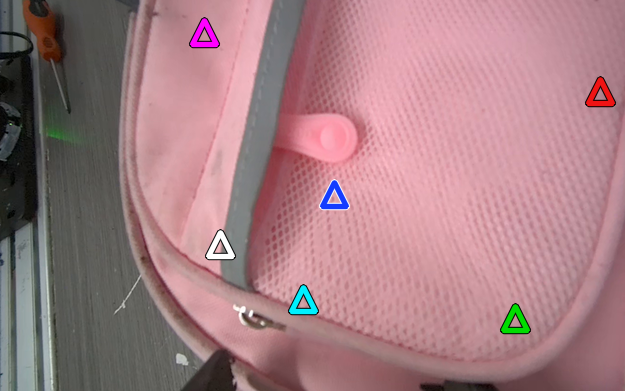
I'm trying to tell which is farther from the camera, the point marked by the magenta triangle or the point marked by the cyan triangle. the point marked by the magenta triangle
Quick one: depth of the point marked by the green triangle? approx. 7.0 centimetres
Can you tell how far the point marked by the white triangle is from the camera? approx. 9.4 centimetres
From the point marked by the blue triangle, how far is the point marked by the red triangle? approx. 6.8 centimetres
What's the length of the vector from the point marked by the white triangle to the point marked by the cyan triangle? approx. 2.8 centimetres
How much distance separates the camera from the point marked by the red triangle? approx. 6.8 centimetres
